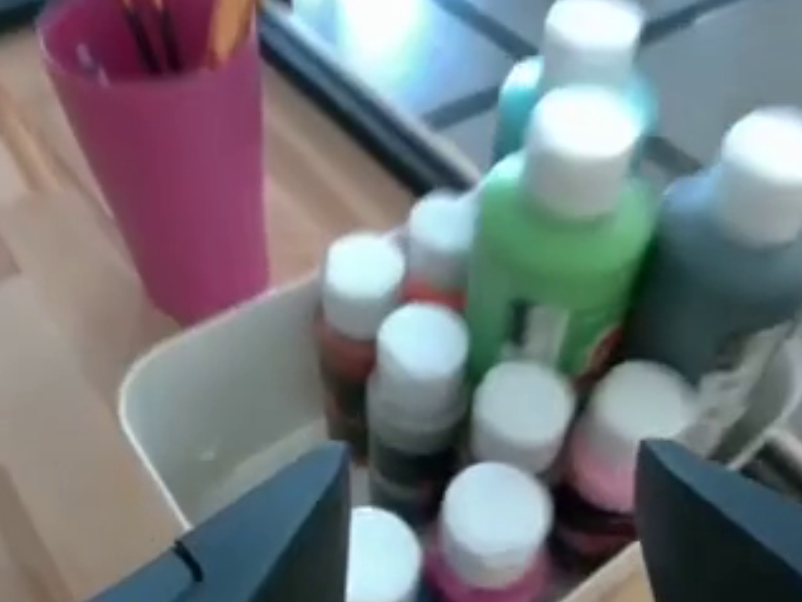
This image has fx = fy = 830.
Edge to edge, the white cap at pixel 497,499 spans three centimetres.
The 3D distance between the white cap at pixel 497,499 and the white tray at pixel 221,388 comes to twelve centimetres.
